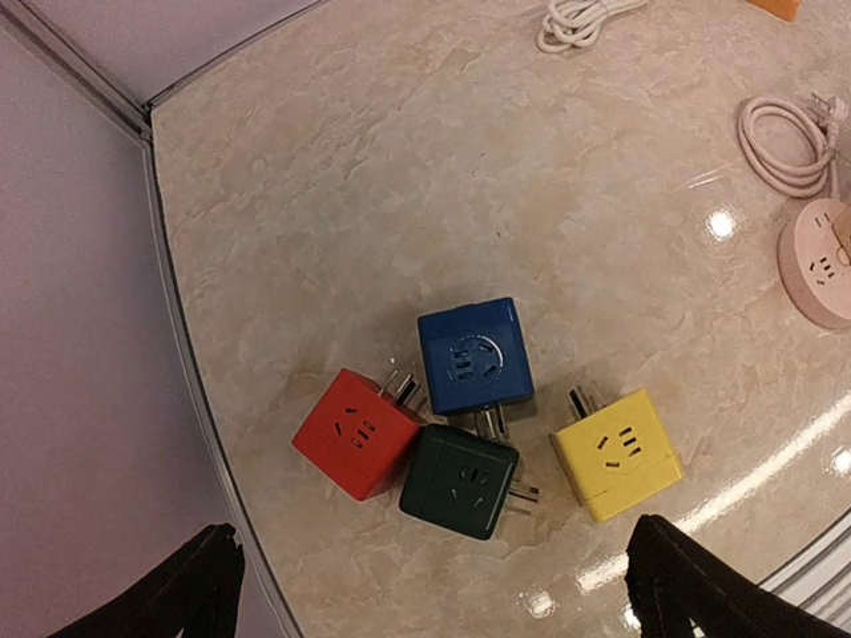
What forward distance along the gripper's axis separates the fingertips from the blue cube? Reply in plain English.
For the fingertips to be even with the blue cube, the arm must advance 0.170 m.
From the wrist camera, does the plug at <359, 435> show up left or right of the gripper? Reply in plain English.
In this image, the plug at <359, 435> sits on the gripper's left.
How far should you strafe to line up with the blue cube? Reply in plain English.
Measured sideways from the fingers, the position of the blue cube is 0.026 m right.
